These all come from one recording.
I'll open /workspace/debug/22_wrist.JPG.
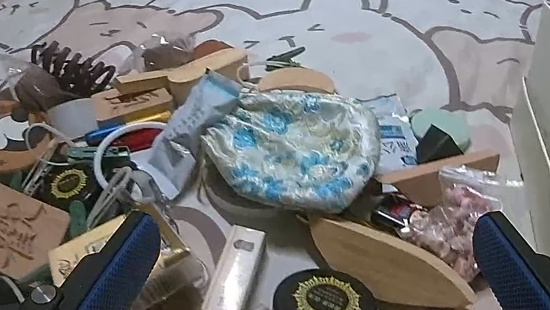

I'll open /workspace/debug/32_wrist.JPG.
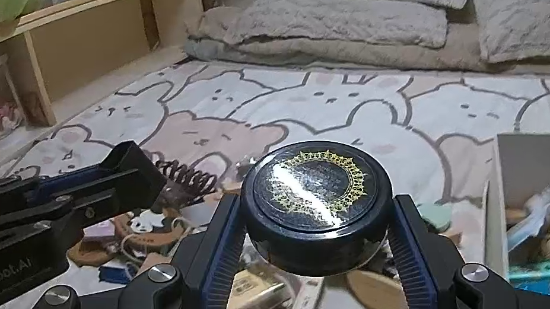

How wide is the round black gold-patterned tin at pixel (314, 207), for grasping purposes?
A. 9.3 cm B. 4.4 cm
B
